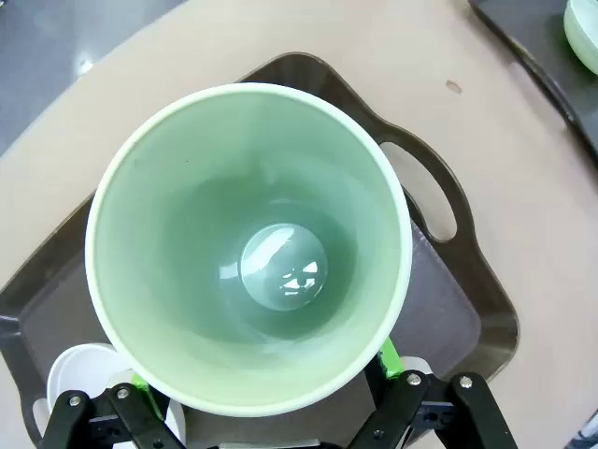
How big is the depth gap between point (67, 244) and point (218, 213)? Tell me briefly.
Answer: Just about 10.1 centimetres.
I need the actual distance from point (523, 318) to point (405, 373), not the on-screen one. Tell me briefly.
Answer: I get 20.2 centimetres.
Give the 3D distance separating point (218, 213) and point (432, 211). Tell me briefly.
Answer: That's roughly 17.1 centimetres.
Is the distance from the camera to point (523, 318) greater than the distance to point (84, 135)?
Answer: No
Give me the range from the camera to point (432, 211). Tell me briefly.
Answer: The depth is 24.4 centimetres.
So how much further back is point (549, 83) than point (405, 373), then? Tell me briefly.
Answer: by 13.3 centimetres
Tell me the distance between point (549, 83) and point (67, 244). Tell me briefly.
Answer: About 45.9 centimetres, straight-line.
